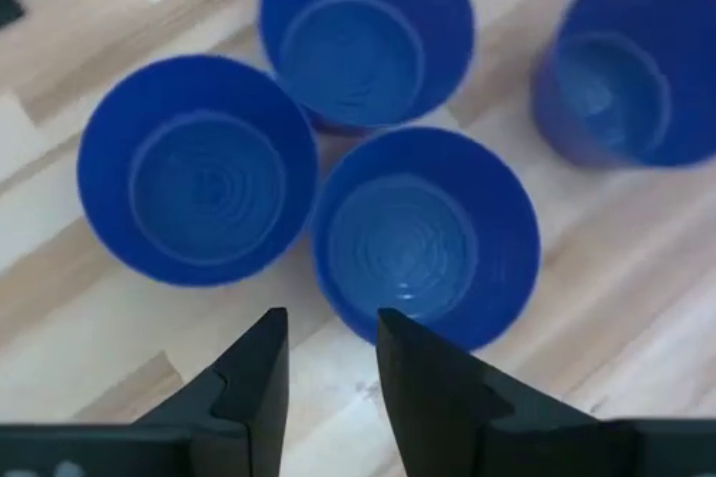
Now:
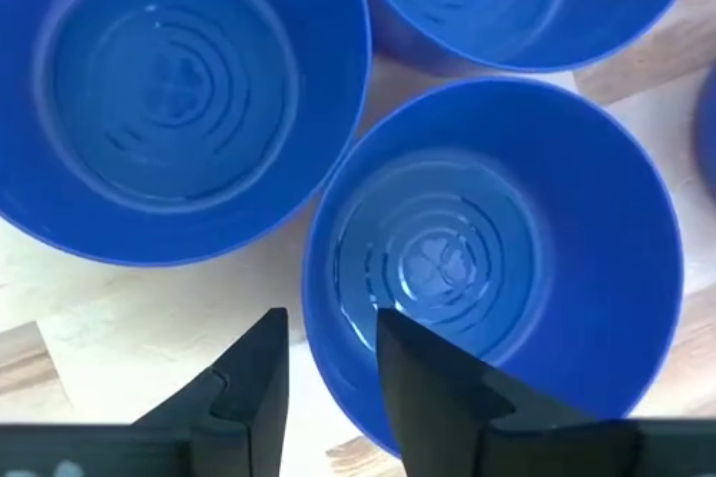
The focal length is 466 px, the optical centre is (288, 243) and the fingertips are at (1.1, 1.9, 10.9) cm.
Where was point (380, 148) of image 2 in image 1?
[339, 186]
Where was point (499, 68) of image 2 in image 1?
[390, 126]
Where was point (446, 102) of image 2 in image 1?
[365, 152]
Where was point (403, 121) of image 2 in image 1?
[343, 168]
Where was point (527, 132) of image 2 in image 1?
[424, 154]
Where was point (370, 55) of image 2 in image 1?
[314, 137]
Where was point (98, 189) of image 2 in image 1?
[178, 258]
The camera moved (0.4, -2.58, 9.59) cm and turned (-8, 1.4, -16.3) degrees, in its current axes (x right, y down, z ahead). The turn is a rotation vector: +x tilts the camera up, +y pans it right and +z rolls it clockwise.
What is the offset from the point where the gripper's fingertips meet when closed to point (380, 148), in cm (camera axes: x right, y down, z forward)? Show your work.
Same point in image 1: (339, 186)
Lens distortion: small
With the camera's turn undone = (339, 186) rotated by (8, -1.4, 16.3) degrees = (352, 135)
Disparity in x = 352 - 380 = -28 px
Pixels from centre = 352 - 288 = 64 px
Depth = (focal length × move right - pixels from centre × move ahead) / disparity = (466 × 0.4 - 64 × 9.59) / (-28) = (186.4 - 613.76) / (-28) = -427.36 / (-28) = 15.3 cm
Right of the camera = (x - centre x) × depth / focal length = (380 - 288) × 15.3 / 466 = 3.0 cm
Down from the camera = (y - centre y) × depth / focal length = (148 - 243) × 15.3 / 466 = -3.1 cm
From the fingertips = (right, down, depth) - fingertips = (3.0, -3.1, 15.3) - (1.1, 1.9, 10.9) = (1.9, -5.0, 4.4) cm
Would closing now pinch that exact spot? no
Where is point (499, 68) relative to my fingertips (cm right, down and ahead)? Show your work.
Same point in image 1: (390, 126)
Lens distortion: small
With the camera's turn undone = (390, 126) rotated by (8, -1.4, 16.3) degrees = (421, 89)
Disparity in x = 421 - 499 = -78 px
Pixels from centre = 421 - 288 = 133 px
Depth = (focal length × move right - pixels from centre × move ahead) / disparity = (466 × 0.4 - 133 × 9.59) / (-78) = (186.4 - 1275.47) / (-78) = -1089.07 / (-78) = 14.0 cm
Right of the camera = (x - centre x) × depth / focal length = (499 - 288) × 14.0 / 466 = 6.3 cm
Down from the camera = (y - centre y) × depth / focal length = (68 - 243) × 14.0 / 466 = -5.3 cm
From the fingertips = (right, down, depth) - fingertips = (6.3, -5.3, 14.0) - (1.1, 1.9, 10.9) = (5.2, -7.2, 3.1) cm
Would closing now pinch that exact spot? no
